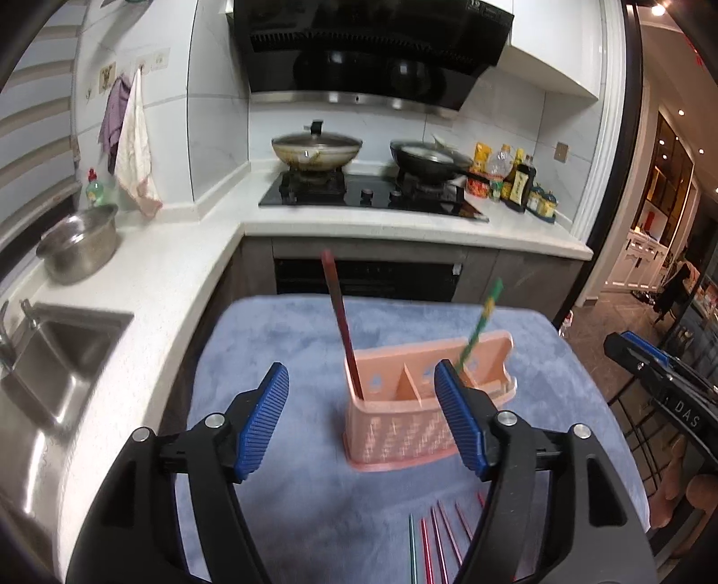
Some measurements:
3D distance between the green chopstick at [478, 328] and the red chopstick at [341, 324] = 5.7 inches
the green chopstick at [478, 328] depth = 10.4 inches
the pink utensil basket at [418, 404] range from camera = 8.3 inches
camera range to the red chopstick at [341, 324] = 8.6 inches
est. distance the spot at pixel [348, 214] to the white counter at [148, 288] = 21.9 inches
foreground pick, the white counter at [148, 288] vs the spot at pixel [445, 493] = the spot at pixel [445, 493]
camera range to the blue cloth at [278, 342] = 17.5 inches
